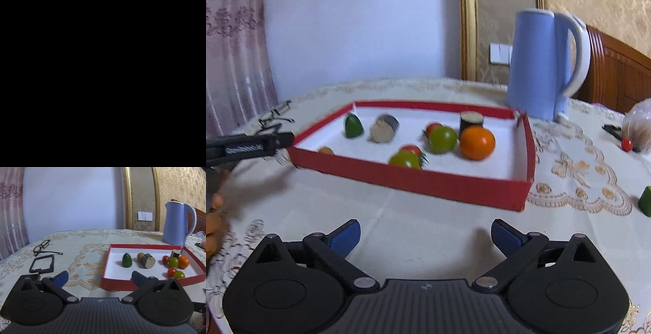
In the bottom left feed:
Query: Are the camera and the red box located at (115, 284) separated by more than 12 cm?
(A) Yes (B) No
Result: A
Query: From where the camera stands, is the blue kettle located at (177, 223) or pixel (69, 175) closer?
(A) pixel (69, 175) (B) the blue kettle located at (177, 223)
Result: B
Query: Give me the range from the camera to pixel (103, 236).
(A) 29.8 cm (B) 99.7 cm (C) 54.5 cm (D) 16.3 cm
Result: C
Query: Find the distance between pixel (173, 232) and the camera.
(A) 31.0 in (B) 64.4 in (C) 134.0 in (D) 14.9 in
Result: D
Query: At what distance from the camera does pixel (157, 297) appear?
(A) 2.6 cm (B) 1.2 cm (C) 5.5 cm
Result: C
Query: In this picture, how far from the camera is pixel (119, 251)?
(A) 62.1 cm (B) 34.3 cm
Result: B
